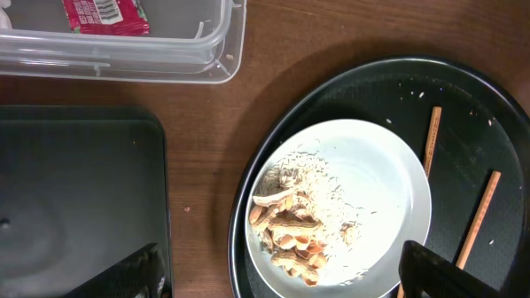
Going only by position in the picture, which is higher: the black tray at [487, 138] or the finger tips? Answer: the black tray at [487, 138]
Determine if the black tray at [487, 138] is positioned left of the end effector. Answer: no
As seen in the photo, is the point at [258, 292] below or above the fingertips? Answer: below
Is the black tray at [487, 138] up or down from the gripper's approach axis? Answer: down
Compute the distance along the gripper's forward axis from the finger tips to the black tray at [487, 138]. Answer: 0.225 metres
